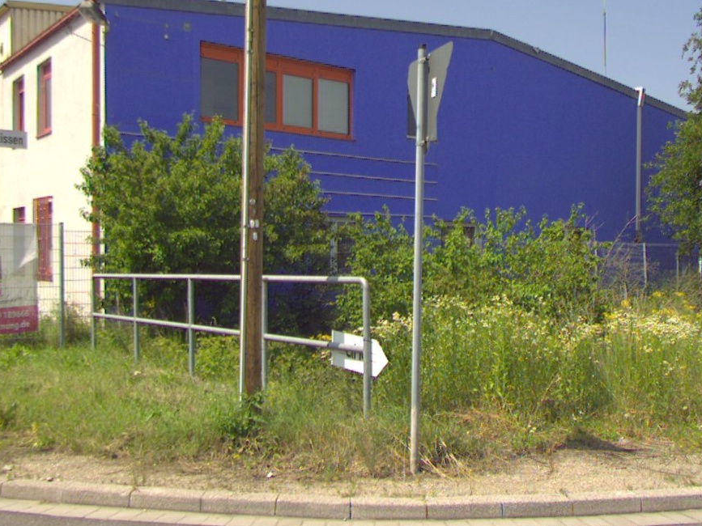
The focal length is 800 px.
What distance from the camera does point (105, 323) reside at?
13.4 metres

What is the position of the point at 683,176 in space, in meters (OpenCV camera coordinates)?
(9.46, -2.38, 23.05)

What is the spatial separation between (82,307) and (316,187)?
654 cm

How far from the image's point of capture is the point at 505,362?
7476mm

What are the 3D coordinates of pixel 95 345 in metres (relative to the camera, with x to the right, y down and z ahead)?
(-3.88, 1.21, 12.11)

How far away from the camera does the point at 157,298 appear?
13.9 m

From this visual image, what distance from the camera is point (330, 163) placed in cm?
1871

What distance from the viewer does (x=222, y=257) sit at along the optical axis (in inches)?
564

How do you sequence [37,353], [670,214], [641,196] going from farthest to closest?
[641,196] → [670,214] → [37,353]

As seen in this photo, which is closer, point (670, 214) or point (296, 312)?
point (296, 312)

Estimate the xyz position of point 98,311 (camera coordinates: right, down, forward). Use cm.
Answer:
(-445, 82, 1405)

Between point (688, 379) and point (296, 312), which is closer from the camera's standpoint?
point (688, 379)

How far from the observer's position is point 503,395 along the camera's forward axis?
25.3 feet

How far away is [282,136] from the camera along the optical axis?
17.9 metres

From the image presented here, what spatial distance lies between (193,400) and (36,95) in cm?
1351

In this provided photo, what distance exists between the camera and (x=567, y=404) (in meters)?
7.90

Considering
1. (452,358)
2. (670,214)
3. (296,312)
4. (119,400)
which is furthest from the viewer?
(670,214)

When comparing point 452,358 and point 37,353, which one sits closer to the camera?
point 452,358

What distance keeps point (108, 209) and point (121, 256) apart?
1074 millimetres

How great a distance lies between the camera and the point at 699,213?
22342mm

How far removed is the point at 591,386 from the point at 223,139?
8.94m

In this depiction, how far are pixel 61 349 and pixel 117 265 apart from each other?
1.84 meters

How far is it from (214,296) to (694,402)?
9264mm
